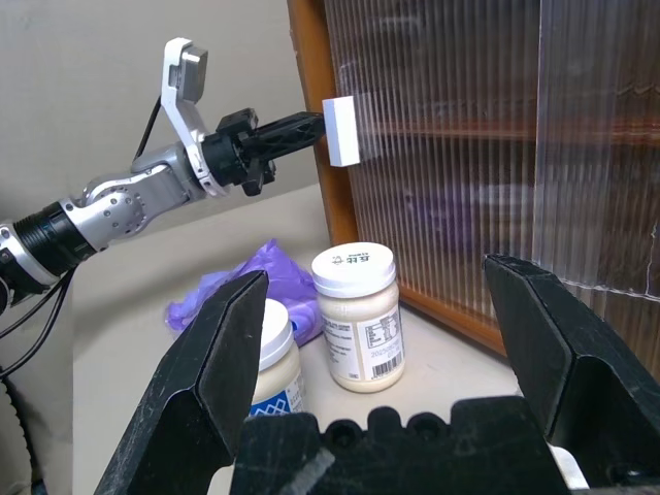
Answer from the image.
In three-dimensional space, how far apart are point (418, 152) and point (432, 192), in centimetres? Number only.
3
Estimate depth: point (583, 398). (in centimetres) Number only.
7
Point (17, 391): more than 200 centimetres from the lens or not? True or false?
false
does the camera sit more than 3 centimetres from point (224, 420)
True or false?
true
